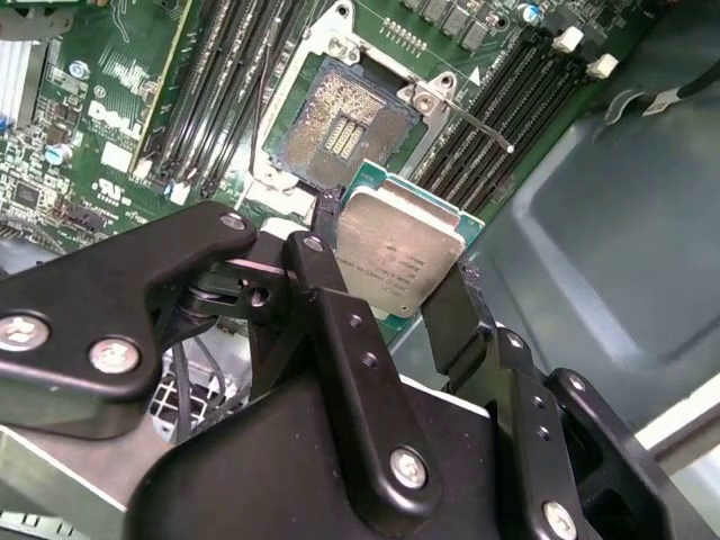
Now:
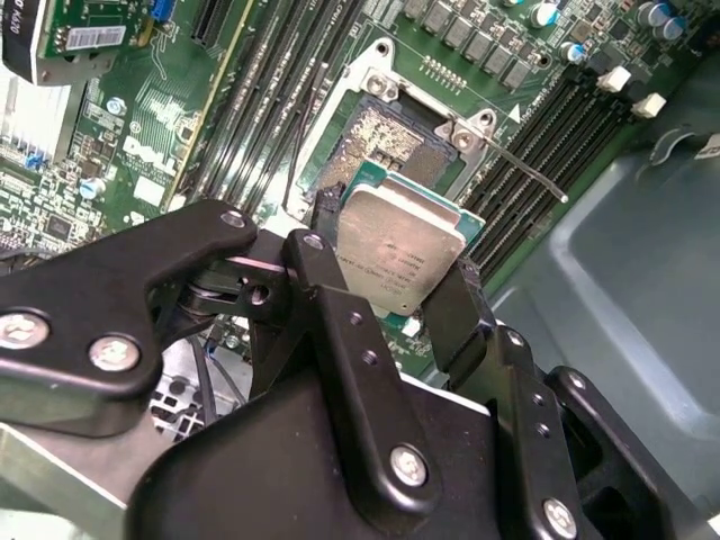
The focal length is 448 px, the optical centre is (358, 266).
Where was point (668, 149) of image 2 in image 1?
[621, 108]
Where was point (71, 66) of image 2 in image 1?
[26, 22]
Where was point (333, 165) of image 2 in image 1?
[298, 130]
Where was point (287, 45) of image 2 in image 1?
[248, 7]
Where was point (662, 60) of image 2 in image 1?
[616, 21]
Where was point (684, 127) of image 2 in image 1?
[637, 88]
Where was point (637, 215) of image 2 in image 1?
[591, 174]
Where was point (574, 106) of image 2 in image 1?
[531, 68]
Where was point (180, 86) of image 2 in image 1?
[143, 49]
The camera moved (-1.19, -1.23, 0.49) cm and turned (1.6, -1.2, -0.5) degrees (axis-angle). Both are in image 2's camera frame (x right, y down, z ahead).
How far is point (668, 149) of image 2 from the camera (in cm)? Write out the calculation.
Match in image 1: (621, 108)
Lens distortion: small
Corrected for the turn = (621, 108) rotated by (-1.6, 1.2, 0.5) degrees = (633, 122)
Shift in x = 633 − 668 = -35 px
Pixels from centre = 633 − 358 = 275 px
Depth = (focal length × move right − pixels from centre × move ahead) / shift = (448 × (-1.19) − 275 × 0.49) / (-35) = (-533.12 − 134.75) / (-35) = -667.87 / (-35) = 19.1 cm
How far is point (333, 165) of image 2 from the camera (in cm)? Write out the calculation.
Match in image 1: (298, 130)
Lens distortion: small
Corrected for the turn = (298, 130) rotated by (-1.6, 1.2, 0.5) degrees = (309, 143)
Shift in x = 309 − 333 = -24 px
Pixels from centre = 309 − 358 = -49 px
Depth = (focal length × move right − pixels from centre × move ahead) / shift = (448 × (-1.19) − (-49) × 0.49) / (-24) = (-533.12 − (-24.01)) / (-24) = -509.11 / (-24) = 21.2 cm
